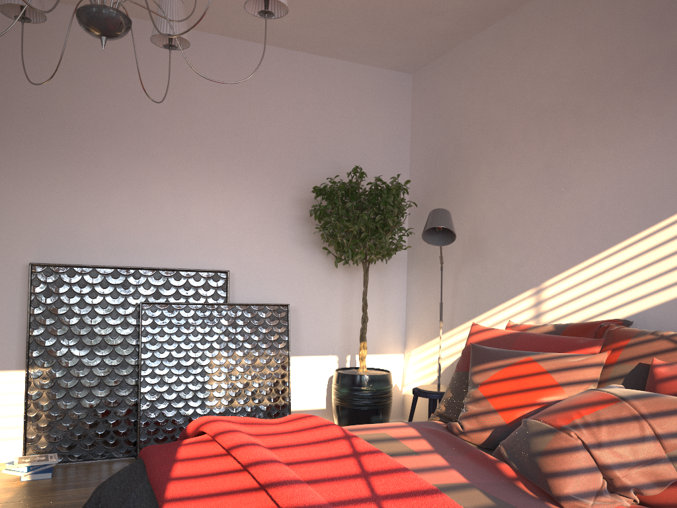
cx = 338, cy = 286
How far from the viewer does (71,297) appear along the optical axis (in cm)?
370

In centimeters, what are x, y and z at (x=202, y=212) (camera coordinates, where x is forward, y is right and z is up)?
(412, -96, 52)

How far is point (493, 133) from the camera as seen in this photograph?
384 centimetres

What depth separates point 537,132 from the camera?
3472 mm

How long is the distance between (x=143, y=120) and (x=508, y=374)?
9.58ft

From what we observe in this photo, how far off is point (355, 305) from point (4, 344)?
95.5 inches

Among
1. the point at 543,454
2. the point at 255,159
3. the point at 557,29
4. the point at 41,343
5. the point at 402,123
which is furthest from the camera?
the point at 402,123

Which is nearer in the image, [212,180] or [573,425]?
[573,425]

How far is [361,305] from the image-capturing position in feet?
15.2

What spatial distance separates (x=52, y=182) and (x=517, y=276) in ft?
9.81

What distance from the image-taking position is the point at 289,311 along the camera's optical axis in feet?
13.8

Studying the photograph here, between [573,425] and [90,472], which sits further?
[90,472]

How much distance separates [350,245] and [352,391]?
100 cm

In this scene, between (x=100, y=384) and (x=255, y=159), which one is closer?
(x=100, y=384)

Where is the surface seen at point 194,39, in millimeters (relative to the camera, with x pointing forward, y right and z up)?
(4093, -1010, 1725)

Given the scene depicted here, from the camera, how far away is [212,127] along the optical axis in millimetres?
4149

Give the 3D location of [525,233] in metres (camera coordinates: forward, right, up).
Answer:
(3.54, 1.13, 0.32)

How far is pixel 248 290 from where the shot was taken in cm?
427

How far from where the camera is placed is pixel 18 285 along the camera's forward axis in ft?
12.0

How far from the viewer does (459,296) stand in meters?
4.13

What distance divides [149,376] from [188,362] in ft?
0.85

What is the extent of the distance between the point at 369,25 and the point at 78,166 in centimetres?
214

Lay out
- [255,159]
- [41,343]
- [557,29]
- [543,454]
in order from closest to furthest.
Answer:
[543,454] < [557,29] < [41,343] < [255,159]
